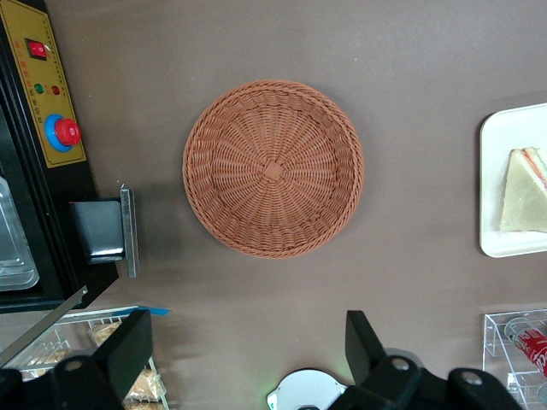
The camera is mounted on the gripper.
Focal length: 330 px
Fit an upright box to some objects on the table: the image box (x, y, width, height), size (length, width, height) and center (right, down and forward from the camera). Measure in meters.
1. round wicker basket: [183, 80, 181, 178]; [0.283, 0.281, 0.060]; [0.000, -0.055, 0.561] m

